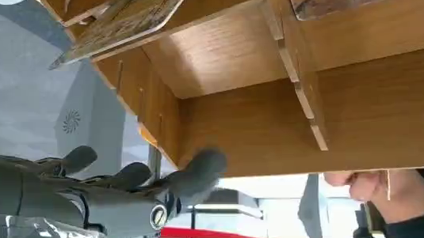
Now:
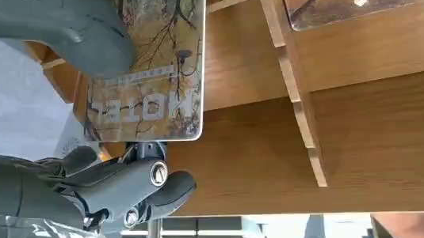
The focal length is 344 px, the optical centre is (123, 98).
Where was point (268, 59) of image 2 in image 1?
[269, 49]
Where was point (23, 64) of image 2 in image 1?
[25, 39]
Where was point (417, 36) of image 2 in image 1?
[398, 29]
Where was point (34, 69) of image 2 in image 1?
[36, 43]
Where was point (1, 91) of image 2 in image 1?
[3, 66]
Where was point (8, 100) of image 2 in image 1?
[10, 74]
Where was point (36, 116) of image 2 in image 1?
[38, 91]
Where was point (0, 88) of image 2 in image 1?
[2, 63]
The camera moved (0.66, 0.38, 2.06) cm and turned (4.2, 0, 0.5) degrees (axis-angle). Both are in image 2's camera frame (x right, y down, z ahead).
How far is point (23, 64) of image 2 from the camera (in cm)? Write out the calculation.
Same point in image 1: (25, 39)
Lens distortion: small
With the camera's turn undone = (25, 39) rotated by (-4.2, 0, -0.5) degrees = (26, 66)
Disparity in x = 26 - 23 = 3 px, too small to triangulate
Estimated depth: about 174.3 cm
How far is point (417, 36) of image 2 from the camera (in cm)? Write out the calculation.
Same point in image 1: (398, 29)
Lens distortion: small
With the camera's turn undone = (398, 29) rotated by (-4.2, 0, -0.5) degrees = (394, 53)
Disparity in x = 394 - 417 = -23 px
Pixels from centre = 394 - 123 = 271 px
Depth = (focal length * move right - pixels from centre * move ahead) / disparity = (344 * 0.66 - 271 * 2.06) / (-23) = (227.04 - 558.26) / (-23) = -331.22 / (-23) = 14.4 cm
